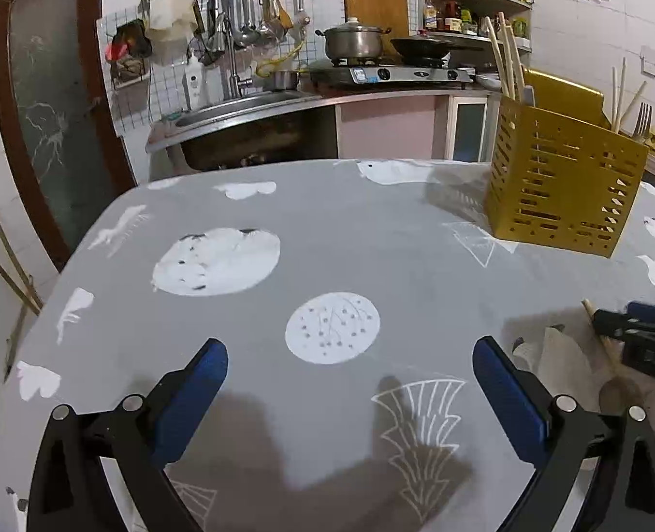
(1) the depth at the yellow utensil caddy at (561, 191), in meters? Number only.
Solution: 0.199
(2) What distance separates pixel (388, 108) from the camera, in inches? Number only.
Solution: 40.9
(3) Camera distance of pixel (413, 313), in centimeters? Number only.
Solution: 19.3
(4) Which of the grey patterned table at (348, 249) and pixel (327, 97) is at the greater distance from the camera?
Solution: pixel (327, 97)
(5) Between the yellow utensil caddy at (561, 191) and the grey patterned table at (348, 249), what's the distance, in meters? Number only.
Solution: 0.201
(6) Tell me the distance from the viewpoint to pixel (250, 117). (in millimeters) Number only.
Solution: 775
